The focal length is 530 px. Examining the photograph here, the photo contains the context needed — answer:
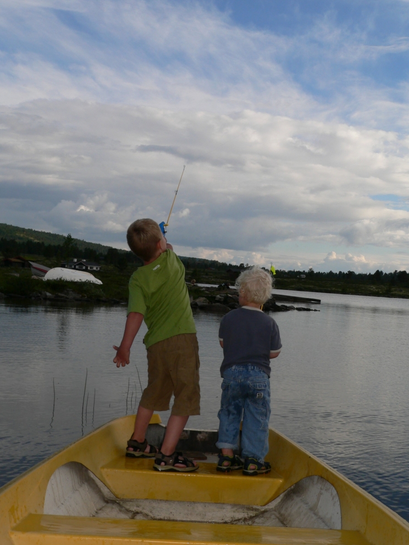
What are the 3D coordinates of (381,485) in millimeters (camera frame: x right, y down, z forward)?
(2398, 2894, 7092)

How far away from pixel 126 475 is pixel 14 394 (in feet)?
24.1

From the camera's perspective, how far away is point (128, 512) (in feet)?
13.0

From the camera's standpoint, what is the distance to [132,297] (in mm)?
4409

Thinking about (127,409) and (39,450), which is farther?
(127,409)

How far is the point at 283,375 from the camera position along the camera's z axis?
15.6 meters

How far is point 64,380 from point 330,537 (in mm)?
10761

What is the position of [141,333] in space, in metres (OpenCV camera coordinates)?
(-2.93, 2.87, 24.45)

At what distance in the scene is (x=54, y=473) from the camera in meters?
3.50

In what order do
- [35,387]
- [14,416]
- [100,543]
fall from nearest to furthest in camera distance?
[100,543] < [14,416] < [35,387]

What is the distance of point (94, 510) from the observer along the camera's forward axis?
3.79 metres

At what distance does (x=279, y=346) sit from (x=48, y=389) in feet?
26.4

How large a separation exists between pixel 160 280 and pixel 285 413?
7238 millimetres

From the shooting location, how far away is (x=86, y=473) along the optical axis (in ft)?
13.1

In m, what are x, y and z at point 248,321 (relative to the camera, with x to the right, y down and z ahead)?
(0.40, 0.44, 4.73)

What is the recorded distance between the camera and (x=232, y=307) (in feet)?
149

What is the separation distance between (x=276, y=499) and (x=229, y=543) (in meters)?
1.76

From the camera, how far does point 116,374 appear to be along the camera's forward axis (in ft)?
45.7

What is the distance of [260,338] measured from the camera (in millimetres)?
4674

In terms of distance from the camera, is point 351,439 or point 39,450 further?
point 351,439

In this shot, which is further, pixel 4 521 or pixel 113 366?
pixel 113 366

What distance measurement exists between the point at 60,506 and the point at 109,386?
352 inches

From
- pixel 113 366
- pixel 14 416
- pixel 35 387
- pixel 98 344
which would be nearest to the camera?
pixel 14 416
